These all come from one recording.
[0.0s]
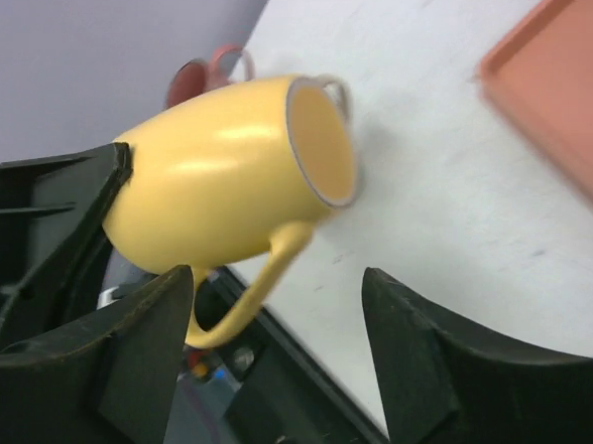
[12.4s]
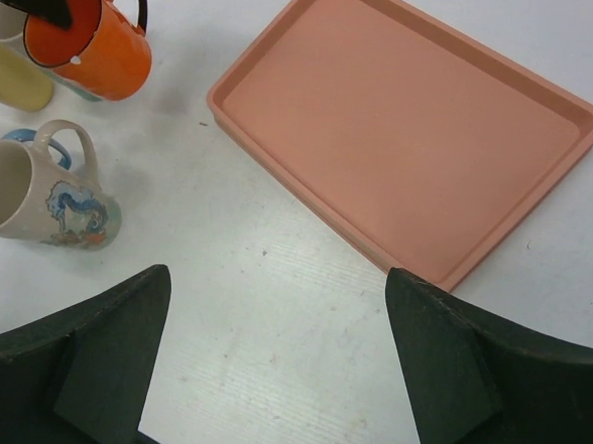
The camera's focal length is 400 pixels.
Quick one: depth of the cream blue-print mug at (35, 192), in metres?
0.351
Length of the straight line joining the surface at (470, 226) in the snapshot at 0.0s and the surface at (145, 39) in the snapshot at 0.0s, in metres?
0.534
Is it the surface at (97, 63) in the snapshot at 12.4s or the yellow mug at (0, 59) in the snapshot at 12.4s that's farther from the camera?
yellow mug at (0, 59) in the snapshot at 12.4s
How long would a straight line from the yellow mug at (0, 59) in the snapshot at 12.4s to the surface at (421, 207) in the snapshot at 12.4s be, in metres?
0.527
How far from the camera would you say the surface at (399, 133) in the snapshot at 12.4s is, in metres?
0.414
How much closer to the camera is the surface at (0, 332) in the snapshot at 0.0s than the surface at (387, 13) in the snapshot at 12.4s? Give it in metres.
0.279
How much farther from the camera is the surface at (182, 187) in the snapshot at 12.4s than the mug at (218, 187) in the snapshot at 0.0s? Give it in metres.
0.316
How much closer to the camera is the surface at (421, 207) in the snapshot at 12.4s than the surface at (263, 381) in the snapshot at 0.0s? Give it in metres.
0.102
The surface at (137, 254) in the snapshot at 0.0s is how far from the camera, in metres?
0.185
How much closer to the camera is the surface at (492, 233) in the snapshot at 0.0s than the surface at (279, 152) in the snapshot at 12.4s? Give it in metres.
0.073
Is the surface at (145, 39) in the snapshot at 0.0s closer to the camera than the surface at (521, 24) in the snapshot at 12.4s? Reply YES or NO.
NO.
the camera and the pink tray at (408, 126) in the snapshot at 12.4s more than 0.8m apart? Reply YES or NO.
NO.
